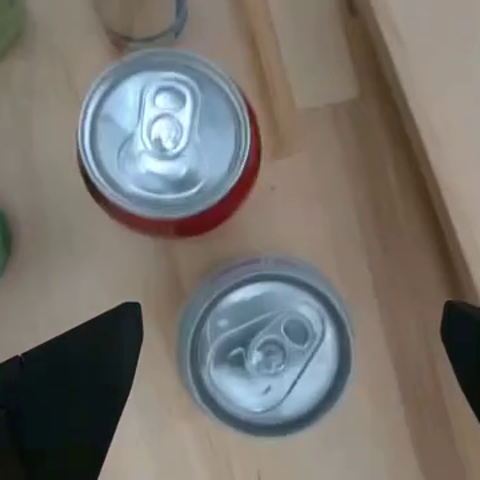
Straight-line distance, gripper fingertips to the red can @ (168, 140)?
Options: 2.8 centimetres | 10.0 centimetres | 6.5 centimetres | 4.3 centimetres
6.5 centimetres
Straight-line distance, gripper fingertips to the pale can @ (266, 343)?
Options: 4.0 centimetres | 7.0 centimetres
4.0 centimetres
